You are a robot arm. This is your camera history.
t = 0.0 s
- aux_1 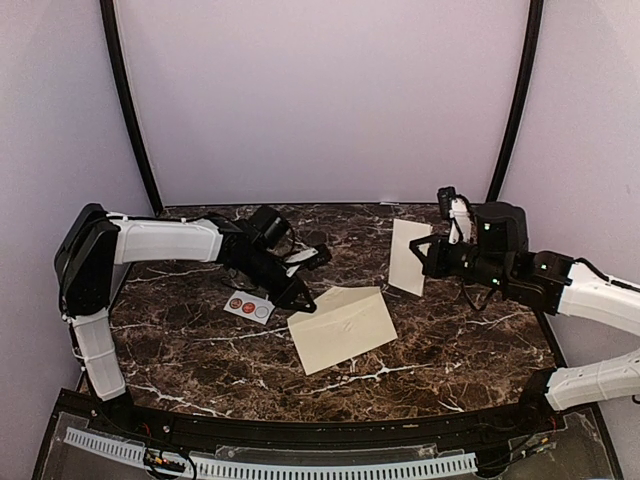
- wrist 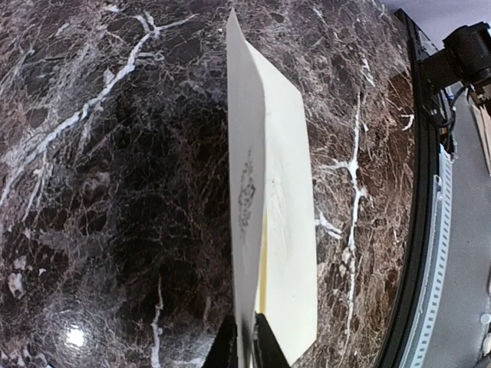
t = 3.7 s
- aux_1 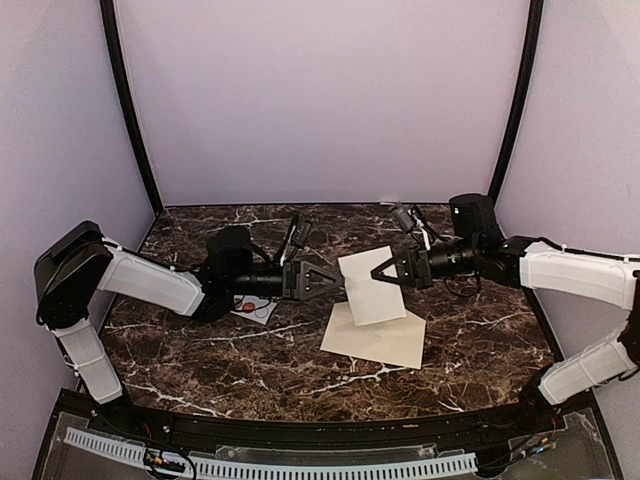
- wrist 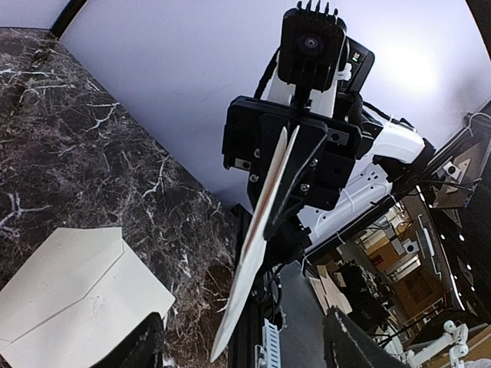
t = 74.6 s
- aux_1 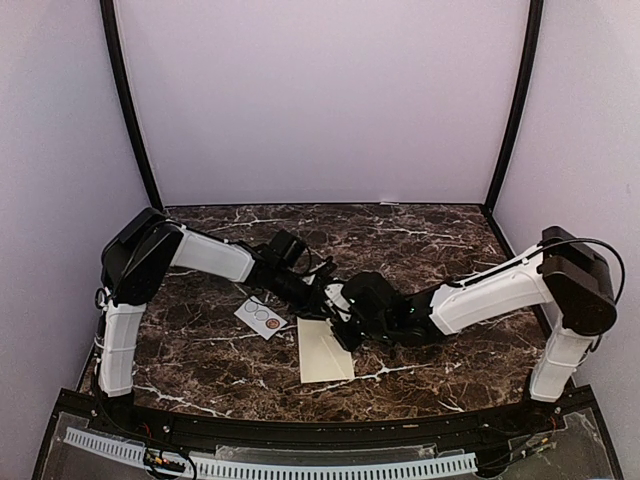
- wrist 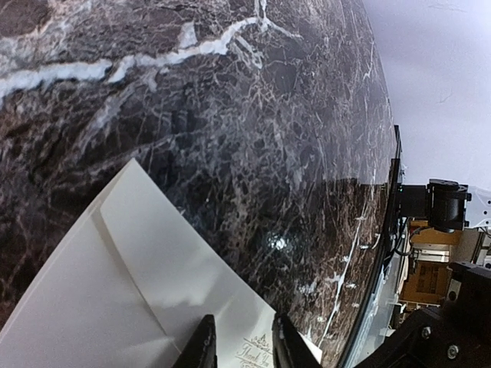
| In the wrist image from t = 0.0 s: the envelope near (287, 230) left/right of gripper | right |
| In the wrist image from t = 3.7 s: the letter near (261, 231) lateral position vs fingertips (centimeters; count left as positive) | -0.9 |
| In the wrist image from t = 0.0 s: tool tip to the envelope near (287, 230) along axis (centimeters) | 6.8 |
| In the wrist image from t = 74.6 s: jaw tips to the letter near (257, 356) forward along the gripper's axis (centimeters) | 0.7 |
